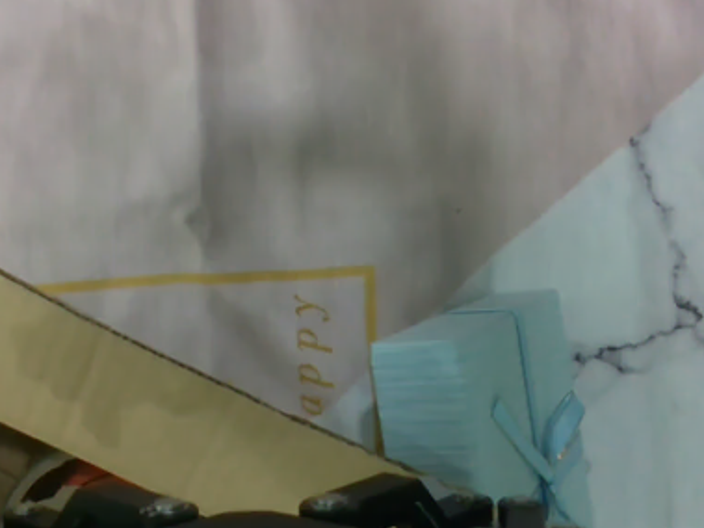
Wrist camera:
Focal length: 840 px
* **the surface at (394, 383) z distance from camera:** 29.8cm
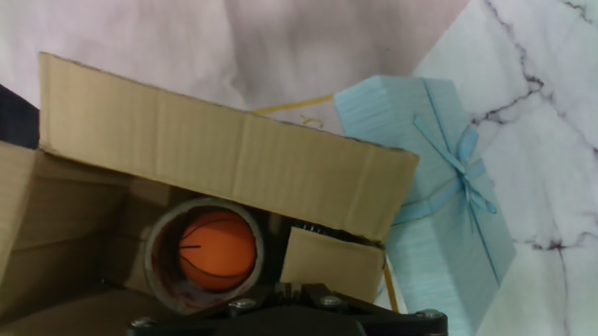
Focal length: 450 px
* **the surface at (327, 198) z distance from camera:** 23.7cm
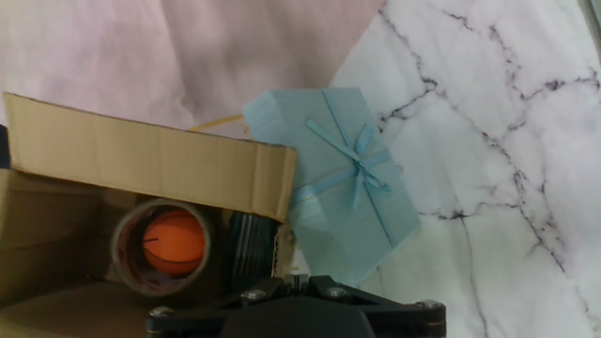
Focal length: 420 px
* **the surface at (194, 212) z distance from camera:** 37.5cm
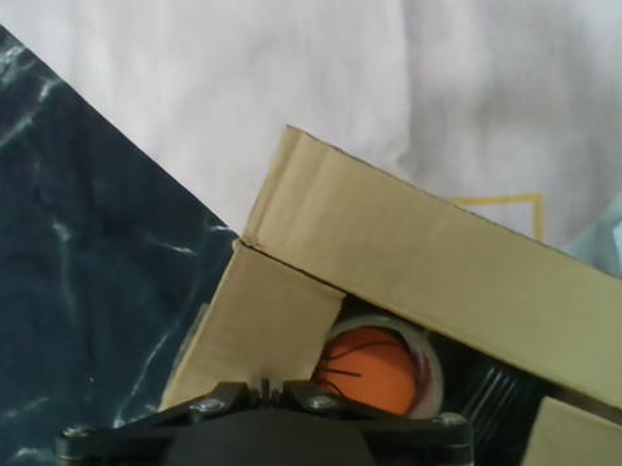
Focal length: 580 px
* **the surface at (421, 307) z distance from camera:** 24.9cm
